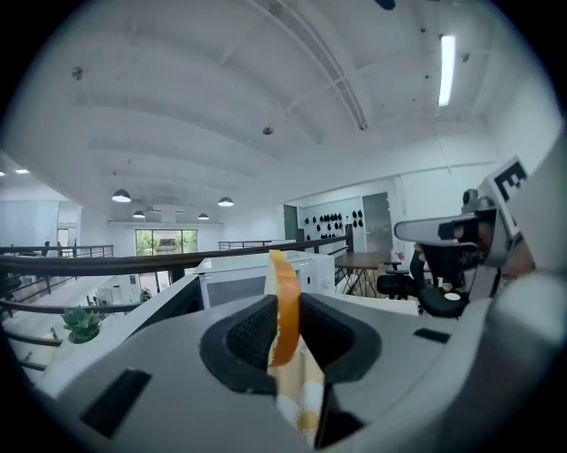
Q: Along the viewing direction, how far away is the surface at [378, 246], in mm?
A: 3887 mm.
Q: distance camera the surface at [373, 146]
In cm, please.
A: 236 cm.
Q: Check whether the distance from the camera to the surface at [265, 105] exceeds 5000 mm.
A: No.
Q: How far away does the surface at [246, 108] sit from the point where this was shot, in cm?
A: 212 cm.
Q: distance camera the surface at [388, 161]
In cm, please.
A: 221 cm.
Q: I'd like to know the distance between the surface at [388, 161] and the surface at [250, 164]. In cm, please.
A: 393 cm.
